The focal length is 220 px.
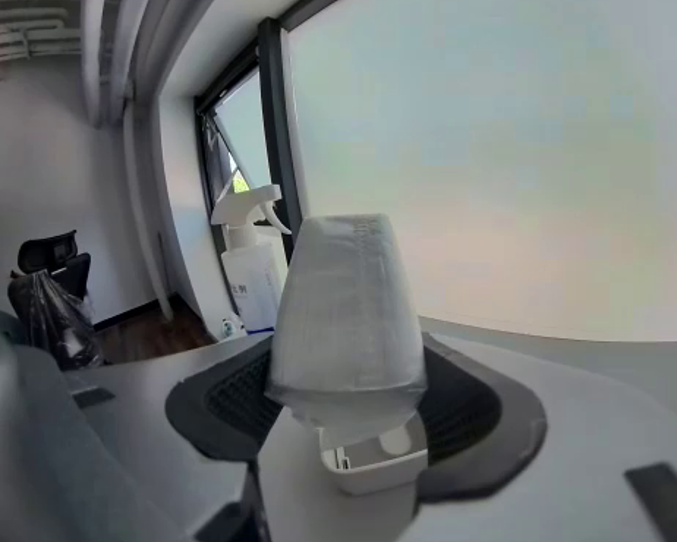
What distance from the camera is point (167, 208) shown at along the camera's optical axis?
132.6 cm

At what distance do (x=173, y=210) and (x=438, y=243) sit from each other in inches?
61.83

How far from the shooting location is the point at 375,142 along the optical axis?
624mm

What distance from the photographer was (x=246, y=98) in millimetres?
970

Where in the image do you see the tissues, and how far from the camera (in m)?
(343,309), 0.087 m

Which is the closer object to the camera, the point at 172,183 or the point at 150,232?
the point at 172,183

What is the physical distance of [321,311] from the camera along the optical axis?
3.43 inches

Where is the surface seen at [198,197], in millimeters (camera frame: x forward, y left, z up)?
(1370, 992, 485)

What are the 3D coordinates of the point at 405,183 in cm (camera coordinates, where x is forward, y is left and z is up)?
(62.5, -20.5, 26.4)

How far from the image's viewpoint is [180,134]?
1.15 meters

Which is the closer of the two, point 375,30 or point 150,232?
point 375,30

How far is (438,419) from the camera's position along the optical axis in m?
0.07

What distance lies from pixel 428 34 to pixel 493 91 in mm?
253

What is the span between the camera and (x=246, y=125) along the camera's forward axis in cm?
106.4

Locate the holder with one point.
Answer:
[374,459]

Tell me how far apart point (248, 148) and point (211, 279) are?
0.98m

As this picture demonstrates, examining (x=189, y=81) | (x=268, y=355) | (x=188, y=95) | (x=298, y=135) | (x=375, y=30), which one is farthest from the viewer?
(x=188, y=95)

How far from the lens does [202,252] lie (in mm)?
1481

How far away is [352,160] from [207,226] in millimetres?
1257
